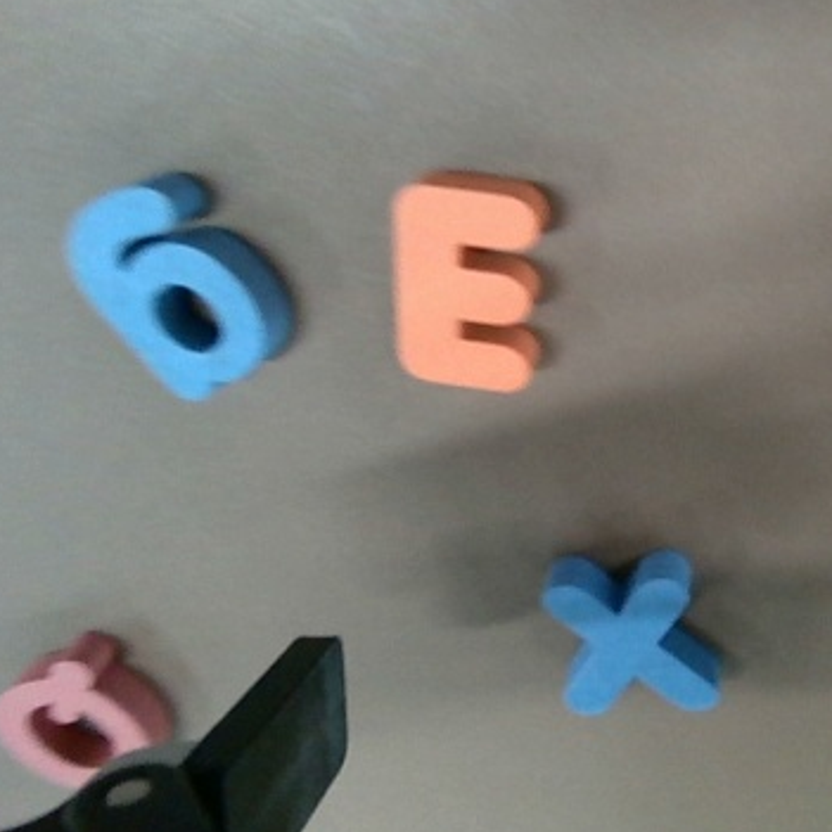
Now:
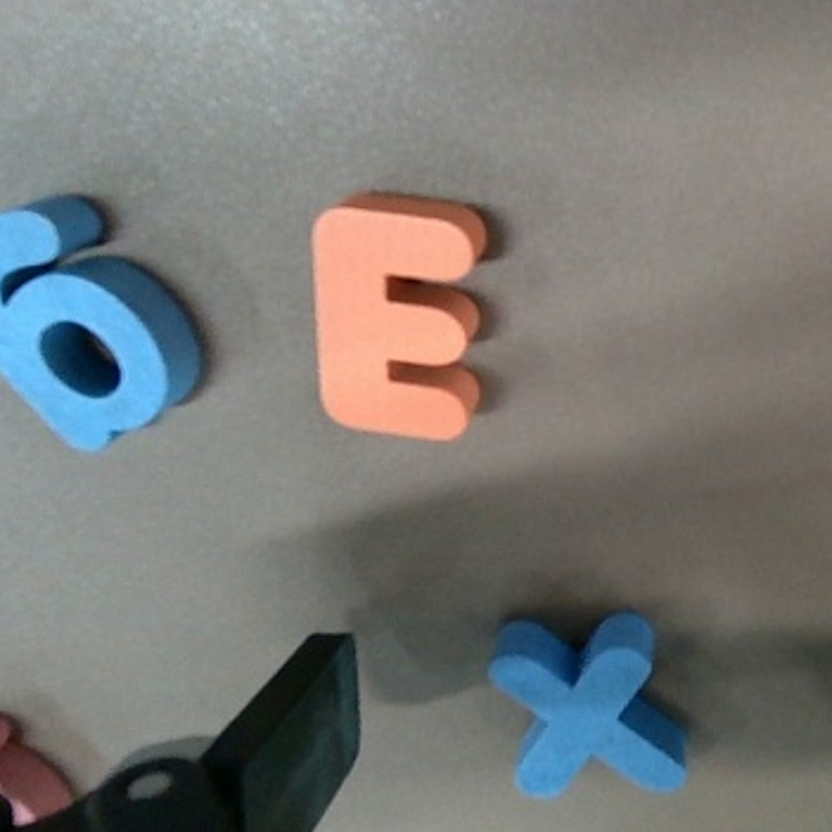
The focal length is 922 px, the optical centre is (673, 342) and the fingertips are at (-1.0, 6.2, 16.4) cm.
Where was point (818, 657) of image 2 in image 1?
out of view
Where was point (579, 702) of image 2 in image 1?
[623, 629]
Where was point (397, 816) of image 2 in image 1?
[455, 730]
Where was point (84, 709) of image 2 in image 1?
[179, 632]
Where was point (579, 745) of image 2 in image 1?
[622, 668]
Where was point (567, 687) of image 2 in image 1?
[613, 615]
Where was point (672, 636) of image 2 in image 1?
[707, 570]
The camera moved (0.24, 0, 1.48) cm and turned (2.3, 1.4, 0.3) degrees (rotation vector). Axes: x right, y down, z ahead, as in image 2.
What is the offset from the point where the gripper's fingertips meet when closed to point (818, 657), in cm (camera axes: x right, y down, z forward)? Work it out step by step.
Match in image 1: out of view, so can't triangulate
Depth by eye ~ 14.8 cm
Right of the camera = (x - centre x) * depth / focal length = (818 - 673) * 14.8 / 922 = 2.3 cm
Down from the camera = (y - centre y) * depth / focal length = (657 - 342) * 14.8 / 922 = 5.1 cm
Offset = (right, down, depth) - fingertips = (2.3, 5.1, 14.8) - (-1.0, 6.2, 16.4) = (3.3, -1.1, -1.6) cm
If I closed now, would that point be between the fingertips? maybe
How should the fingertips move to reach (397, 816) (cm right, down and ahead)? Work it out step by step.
Match in image 1: (455, 730)
Lens distortion: small
Corrected for the turn = (455, 730) rotated by (-2.3, -1.4, -0.3) degrees = (429, 778)
Parallax in y = 778 - 816 = -38 px
Pixels from centre = 778 - 342 = 436 px
Depth = (focal length * move down - pixels from centre * move ahead) / parallax = (922 * 0 - 436 * 1.48) / (-38) = (0 - 645.28) / (-38) = -645.28 / (-38) = 17.0 cm
Right of the camera = (x - centre x) * depth / focal length = (397 - 673) * 17.0 / 922 = -5.1 cm
Down from the camera = (y - centre y) * depth / focal length = (816 - 342) * 17.0 / 922 = 8.7 cm
Offset = (right, down, depth) - fingertips = (-5.1, 8.7, 17.0) - (-1.0, 6.2, 16.4) = (-4.1, 2.5, 0.6) cm
If I closed now, would that point be between the fingertips? no
